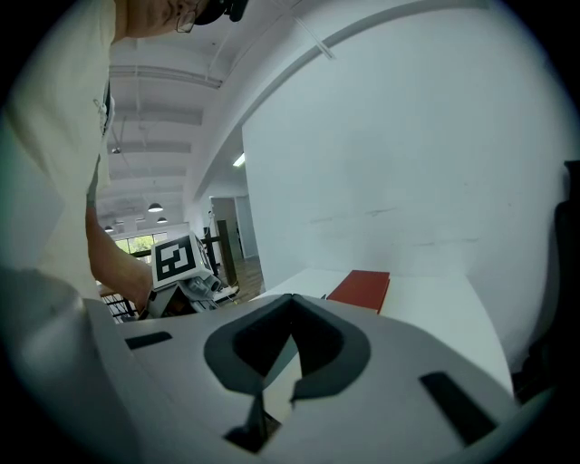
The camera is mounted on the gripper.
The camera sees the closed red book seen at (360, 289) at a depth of 16.4 in.
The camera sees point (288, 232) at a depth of 35.3 in.
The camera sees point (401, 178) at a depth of 16.4 in.
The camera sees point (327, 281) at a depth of 23.4 in.
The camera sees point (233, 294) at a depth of 79.2 in.
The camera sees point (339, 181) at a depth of 23.8 in.
